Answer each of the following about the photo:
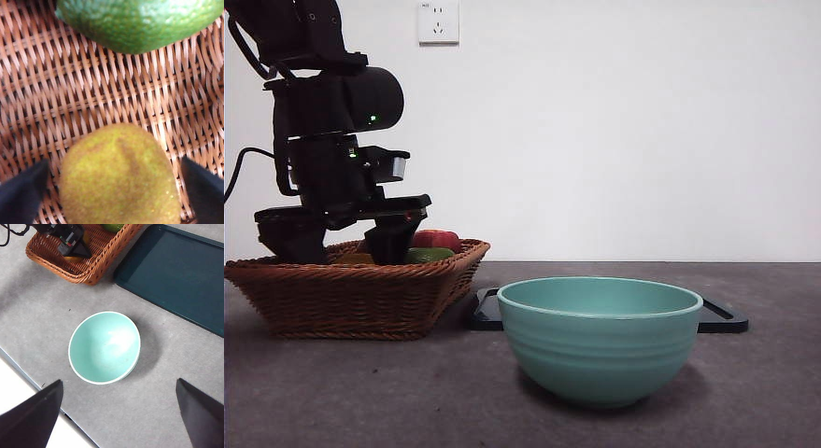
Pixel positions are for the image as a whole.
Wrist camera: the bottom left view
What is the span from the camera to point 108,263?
0.433 m

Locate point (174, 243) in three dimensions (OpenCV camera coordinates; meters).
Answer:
(0.126, -0.186, 0.420)

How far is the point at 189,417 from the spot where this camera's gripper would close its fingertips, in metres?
0.040

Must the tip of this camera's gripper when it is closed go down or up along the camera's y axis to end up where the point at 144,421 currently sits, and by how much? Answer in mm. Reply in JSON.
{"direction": "down", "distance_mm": 103}

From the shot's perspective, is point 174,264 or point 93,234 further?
point 93,234

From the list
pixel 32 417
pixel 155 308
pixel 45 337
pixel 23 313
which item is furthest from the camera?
pixel 23 313

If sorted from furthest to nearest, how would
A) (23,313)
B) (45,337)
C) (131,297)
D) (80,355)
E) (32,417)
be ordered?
(23,313)
(45,337)
(131,297)
(80,355)
(32,417)

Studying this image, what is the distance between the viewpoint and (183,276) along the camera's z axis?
38.8 centimetres

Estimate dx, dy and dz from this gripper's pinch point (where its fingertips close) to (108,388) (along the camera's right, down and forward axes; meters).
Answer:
(-0.011, 0.062, 0.239)

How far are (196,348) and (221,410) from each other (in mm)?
272

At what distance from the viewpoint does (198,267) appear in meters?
0.384

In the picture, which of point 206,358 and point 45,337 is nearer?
point 206,358

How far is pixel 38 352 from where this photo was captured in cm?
43.2

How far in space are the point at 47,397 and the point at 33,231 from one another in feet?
1.967

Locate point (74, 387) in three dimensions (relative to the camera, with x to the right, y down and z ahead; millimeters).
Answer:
(-67, 94, 382)

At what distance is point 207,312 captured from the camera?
0.350 meters

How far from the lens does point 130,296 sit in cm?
41.3

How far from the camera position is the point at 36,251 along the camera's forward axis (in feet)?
1.565

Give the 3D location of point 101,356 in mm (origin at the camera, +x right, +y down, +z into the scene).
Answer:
(-19, 37, 380)

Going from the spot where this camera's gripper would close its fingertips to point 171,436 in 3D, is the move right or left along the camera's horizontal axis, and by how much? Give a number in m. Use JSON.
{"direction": "right", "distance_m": 0.081}

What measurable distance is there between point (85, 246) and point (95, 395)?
30.8 cm

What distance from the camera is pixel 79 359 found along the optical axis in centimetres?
34.1

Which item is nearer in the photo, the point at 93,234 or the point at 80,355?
the point at 80,355

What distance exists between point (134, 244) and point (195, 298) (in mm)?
190

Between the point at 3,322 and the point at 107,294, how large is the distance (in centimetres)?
25.1

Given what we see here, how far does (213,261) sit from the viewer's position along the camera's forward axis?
1.244 ft

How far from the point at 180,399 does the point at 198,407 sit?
0.81 inches
